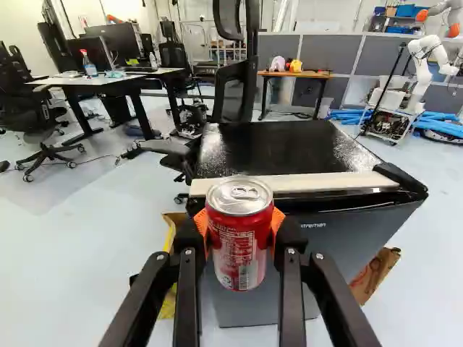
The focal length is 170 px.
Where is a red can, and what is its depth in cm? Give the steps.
Pixel: (240, 202)
Edges: (210, 233), (269, 233)
Span in pixels = 269 − 210 = 59 px
Real span ≈ 5.1 cm
Distance from the camera = focal length × real span / span in pixels = 170 × 5.1 / 59 = 14.7 cm
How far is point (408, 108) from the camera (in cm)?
213.3
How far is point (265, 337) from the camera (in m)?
0.754
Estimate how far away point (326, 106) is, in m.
2.859
